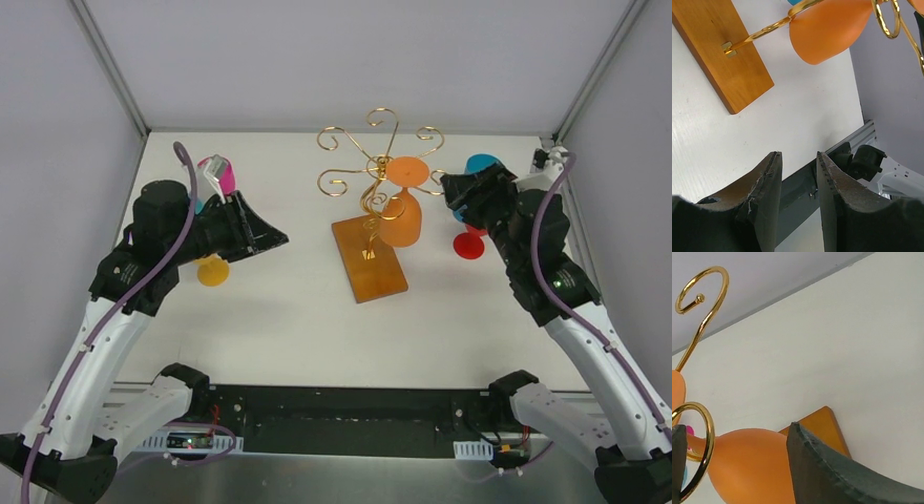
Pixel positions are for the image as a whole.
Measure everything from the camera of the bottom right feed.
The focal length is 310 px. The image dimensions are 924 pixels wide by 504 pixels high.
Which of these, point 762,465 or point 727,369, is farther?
point 727,369

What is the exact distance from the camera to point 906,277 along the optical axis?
0.545m

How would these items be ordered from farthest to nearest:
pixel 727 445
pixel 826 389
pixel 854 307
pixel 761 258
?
1. pixel 761 258
2. pixel 854 307
3. pixel 826 389
4. pixel 727 445

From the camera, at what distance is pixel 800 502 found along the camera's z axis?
11.8 centimetres

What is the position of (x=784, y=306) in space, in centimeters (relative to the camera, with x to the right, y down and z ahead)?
(-3.2, -15.4, 68.1)

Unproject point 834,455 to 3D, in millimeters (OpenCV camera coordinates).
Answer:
(12, 26, 105)

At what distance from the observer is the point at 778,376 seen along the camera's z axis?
1.976 ft

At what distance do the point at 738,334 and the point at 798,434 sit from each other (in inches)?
25.04

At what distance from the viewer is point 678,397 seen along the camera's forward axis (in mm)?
188

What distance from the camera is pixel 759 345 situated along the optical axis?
2.208 ft

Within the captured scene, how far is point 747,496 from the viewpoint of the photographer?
0.233 metres

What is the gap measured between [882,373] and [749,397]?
261 millimetres

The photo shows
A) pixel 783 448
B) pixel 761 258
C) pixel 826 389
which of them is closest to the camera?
pixel 783 448

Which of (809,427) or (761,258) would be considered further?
(761,258)

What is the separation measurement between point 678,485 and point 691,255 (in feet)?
1.956

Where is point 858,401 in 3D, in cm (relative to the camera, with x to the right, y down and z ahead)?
(8.9, 3.6, 49.1)

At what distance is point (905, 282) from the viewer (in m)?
0.541

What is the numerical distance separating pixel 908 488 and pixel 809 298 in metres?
0.597

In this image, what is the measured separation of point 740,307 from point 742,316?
0.095ft

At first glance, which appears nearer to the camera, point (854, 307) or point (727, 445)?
point (727, 445)

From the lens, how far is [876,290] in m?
0.565

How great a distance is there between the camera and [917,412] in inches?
17.28

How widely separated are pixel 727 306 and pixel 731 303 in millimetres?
13
